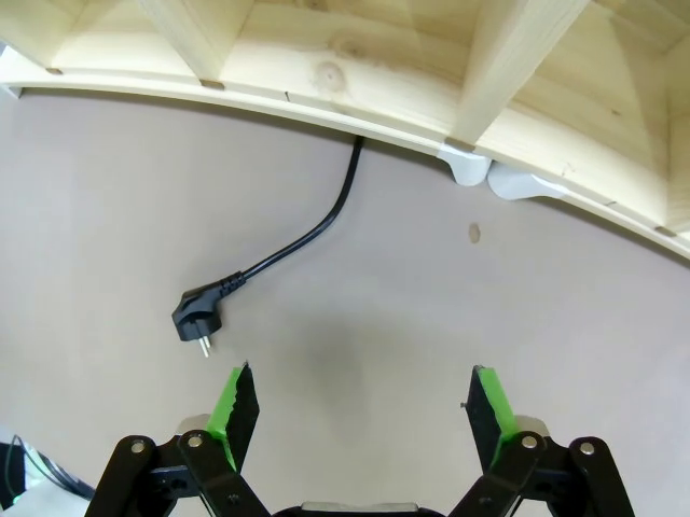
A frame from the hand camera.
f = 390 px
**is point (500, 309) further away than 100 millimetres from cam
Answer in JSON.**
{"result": true}

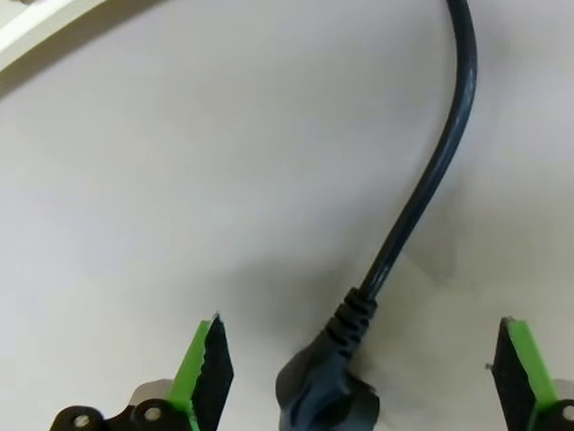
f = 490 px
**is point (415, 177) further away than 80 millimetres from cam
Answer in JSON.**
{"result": true}

